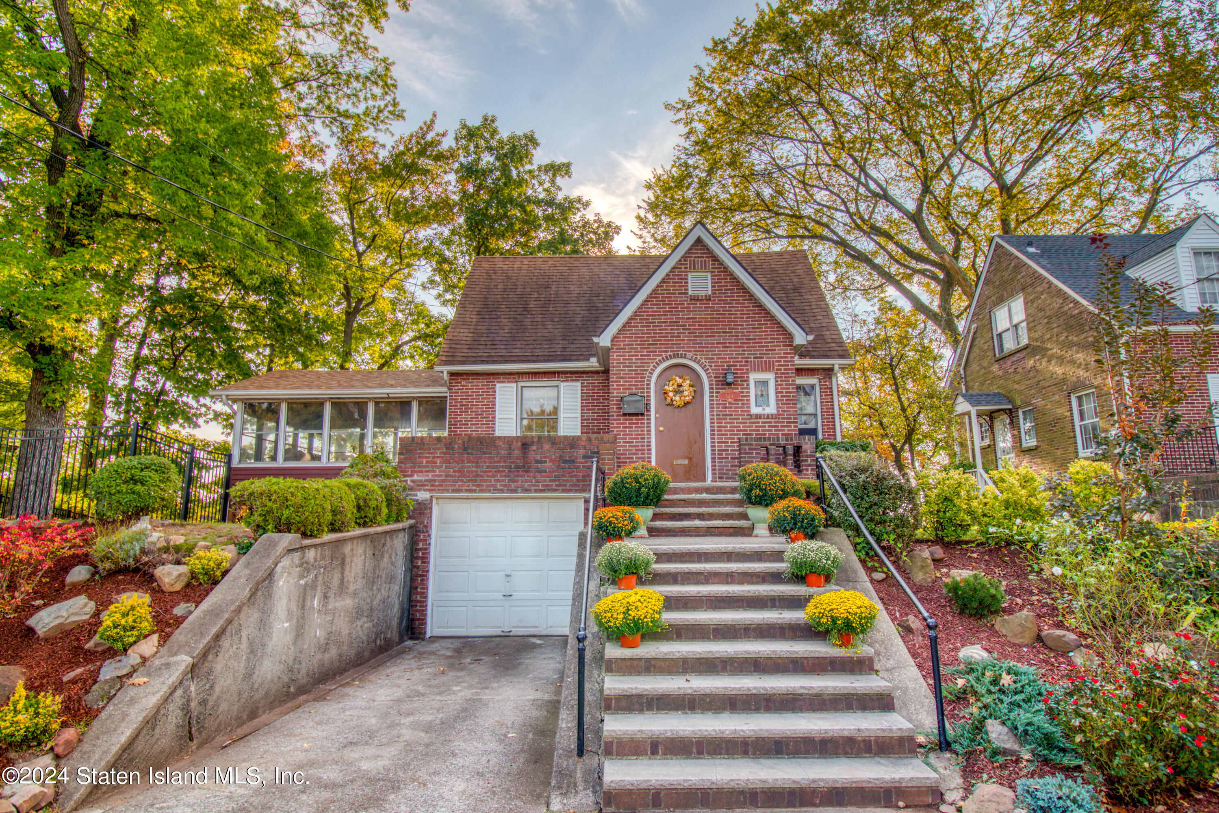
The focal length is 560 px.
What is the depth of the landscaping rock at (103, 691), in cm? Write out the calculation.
Endpoints: (117, 677), (87, 707)
Real span ~ 33.4 cm
Span in the image = sqrt((117 - 87)**2 + (707 - 677)**2) = 42 px
Depth = focal length * real span / span in the image = 560 * 33.4 / 42 = 445.3 cm
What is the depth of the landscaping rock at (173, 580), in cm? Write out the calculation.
Endpoints: (153, 573), (189, 573)
Real span ~ 35.9 cm
Span in the image = 189 - 153 = 36 px
Depth = focal length * real span / span in the image = 560 * 35.9 / 36 = 558.4 cm
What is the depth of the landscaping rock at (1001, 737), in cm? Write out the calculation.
Endpoints: (985, 721), (1019, 754)
Real span ~ 36.1 cm
Span in the image = sqrt((1019 - 985)**2 + (754 - 721)**2) = 47 px
Depth = focal length * real span / span in the image = 560 * 36.1 / 47 = 430.1 cm
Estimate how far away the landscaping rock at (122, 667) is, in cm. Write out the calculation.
Endpoints: (98, 673), (142, 661)
Real span ~ 36.6 cm
Span in the image = sqrt((142 - 98)**2 + (673 - 661)**2) = 46 px
Depth = focal length * real span / span in the image = 560 * 36.6 / 46 = 445.6 cm
